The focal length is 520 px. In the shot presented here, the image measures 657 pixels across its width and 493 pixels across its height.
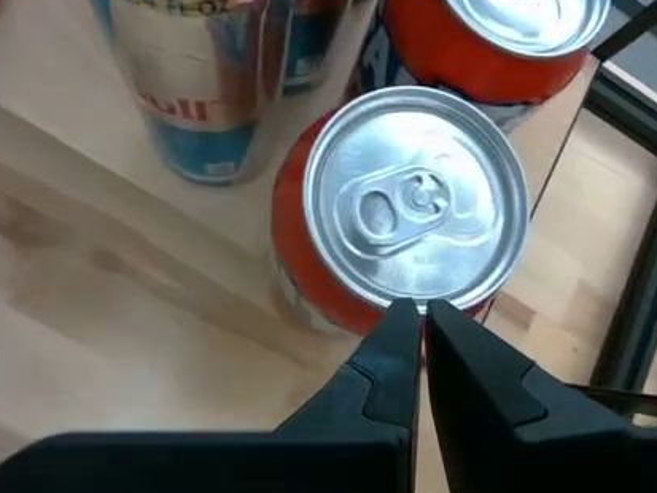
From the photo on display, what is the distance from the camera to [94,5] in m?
0.121

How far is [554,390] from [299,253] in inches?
2.68

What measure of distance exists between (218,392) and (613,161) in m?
0.277

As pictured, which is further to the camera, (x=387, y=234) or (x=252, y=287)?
(x=252, y=287)

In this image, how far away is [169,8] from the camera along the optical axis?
0.108 m

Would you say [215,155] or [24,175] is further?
[24,175]

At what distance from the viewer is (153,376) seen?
0.850ft

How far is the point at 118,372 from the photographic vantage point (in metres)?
0.257

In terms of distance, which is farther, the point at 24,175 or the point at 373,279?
the point at 24,175

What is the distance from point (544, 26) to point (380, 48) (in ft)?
0.164

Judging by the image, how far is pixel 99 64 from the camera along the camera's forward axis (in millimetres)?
236

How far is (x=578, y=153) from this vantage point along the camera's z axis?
315 mm

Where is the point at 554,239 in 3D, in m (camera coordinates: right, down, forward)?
(0.138, -0.004, 0.303)

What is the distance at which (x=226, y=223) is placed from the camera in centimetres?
23.2

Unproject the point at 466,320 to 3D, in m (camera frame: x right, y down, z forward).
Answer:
(0.025, 0.013, 0.090)

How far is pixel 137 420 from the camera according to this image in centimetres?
25.5

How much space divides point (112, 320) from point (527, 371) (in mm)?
233
